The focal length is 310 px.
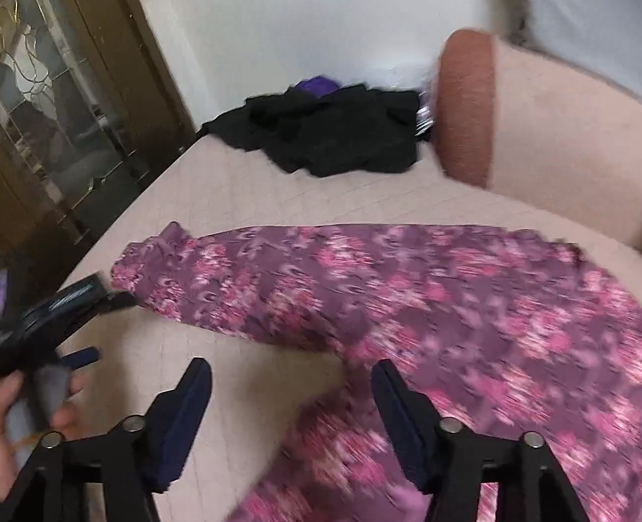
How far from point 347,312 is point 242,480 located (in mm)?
180

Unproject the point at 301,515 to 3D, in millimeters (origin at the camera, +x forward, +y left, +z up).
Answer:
(176, 9, -196)

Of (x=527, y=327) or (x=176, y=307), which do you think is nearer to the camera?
(x=527, y=327)

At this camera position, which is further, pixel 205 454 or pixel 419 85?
pixel 419 85

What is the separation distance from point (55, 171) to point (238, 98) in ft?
2.013

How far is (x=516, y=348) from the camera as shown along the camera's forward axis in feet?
0.781

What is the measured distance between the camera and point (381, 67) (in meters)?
0.617

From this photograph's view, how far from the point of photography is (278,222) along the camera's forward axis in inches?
15.92

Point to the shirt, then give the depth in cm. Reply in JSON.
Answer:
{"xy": [471, 318], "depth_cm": 26.1}

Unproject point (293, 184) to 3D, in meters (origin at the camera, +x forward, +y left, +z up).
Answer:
(0.453, 0.041, 0.117)

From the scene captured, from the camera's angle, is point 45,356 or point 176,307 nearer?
point 45,356

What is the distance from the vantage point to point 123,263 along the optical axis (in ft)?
1.202

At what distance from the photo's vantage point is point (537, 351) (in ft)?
0.758

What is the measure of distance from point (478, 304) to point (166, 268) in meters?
0.360

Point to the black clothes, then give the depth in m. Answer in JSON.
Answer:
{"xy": [322, 139], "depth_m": 0.430}

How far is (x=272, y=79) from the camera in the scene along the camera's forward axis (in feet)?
2.530

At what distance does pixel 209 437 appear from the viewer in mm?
232

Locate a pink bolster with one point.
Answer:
(560, 134)

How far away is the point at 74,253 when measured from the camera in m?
0.684

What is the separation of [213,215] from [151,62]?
71.6 centimetres
